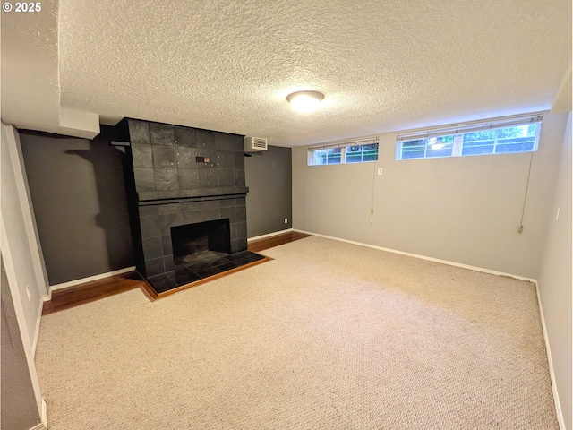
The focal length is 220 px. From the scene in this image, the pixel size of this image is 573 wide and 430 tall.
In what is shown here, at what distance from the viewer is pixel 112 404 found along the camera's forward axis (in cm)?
133

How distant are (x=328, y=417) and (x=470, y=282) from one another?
8.38 feet

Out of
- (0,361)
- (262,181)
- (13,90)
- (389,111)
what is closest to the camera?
(0,361)

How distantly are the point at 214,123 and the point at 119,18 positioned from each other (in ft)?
6.35

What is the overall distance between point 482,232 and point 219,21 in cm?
373

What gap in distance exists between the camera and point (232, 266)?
3344mm

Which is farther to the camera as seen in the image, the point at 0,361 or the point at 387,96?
the point at 387,96

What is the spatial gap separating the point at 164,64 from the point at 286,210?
13.7 ft

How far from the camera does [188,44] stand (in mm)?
1244

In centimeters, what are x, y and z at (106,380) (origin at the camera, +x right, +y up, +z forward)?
(-120, -110, 149)

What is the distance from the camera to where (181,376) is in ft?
4.95

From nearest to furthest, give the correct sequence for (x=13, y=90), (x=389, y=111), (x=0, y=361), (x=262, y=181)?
(x=0, y=361) → (x=13, y=90) → (x=389, y=111) → (x=262, y=181)

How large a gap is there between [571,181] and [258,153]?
4117 millimetres

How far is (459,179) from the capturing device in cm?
313

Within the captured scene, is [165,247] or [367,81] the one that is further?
[165,247]

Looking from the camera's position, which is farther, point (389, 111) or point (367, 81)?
point (389, 111)

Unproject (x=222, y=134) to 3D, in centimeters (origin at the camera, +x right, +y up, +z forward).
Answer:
(-100, 125, 349)

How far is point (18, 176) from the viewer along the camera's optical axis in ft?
7.39

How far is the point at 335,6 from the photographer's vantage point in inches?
38.7

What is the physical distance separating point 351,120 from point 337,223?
7.52ft

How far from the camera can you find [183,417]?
1.24 meters

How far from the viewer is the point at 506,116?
273 centimetres

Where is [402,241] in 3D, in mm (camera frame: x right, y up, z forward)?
(1964, -447, 3795)
